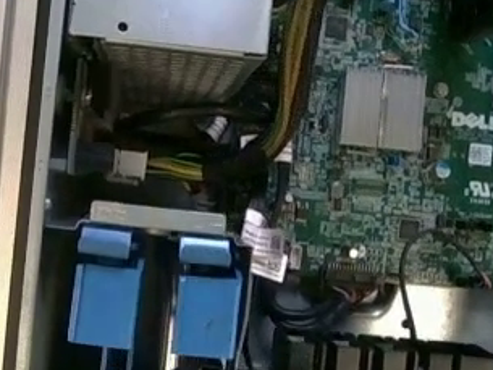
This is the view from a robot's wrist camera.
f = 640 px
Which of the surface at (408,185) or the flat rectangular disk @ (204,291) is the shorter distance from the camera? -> the flat rectangular disk @ (204,291)
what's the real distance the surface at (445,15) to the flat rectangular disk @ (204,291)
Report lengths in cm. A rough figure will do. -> 24 cm
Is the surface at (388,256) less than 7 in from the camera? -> nope
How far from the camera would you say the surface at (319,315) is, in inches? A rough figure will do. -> 13 in
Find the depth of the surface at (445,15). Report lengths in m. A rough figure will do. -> 0.37 m
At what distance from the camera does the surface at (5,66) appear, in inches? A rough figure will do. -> 14 in
